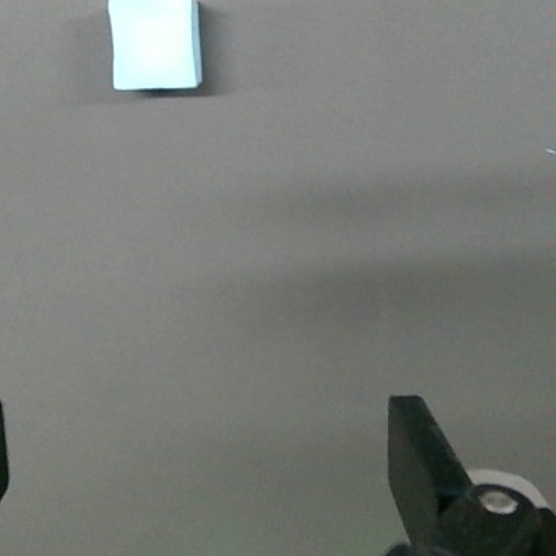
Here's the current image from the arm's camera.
How should the TCP move, along its own three axes, to reach the light blue block? (in centimeters)
I can touch the light blue block with my fingertips by moving 5.0 cm to the left, 15.0 cm up and 31.0 cm forward.
